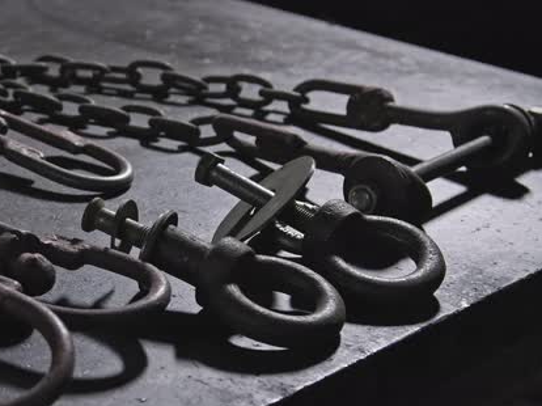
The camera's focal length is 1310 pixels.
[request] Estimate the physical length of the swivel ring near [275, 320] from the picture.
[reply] 3.4 inches
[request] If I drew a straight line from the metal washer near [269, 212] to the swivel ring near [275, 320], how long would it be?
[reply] 5.4 inches
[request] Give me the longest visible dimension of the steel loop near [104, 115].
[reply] 1.8 inches
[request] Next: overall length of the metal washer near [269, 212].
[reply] 3.4 inches
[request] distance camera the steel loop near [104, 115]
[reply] 45.3 inches
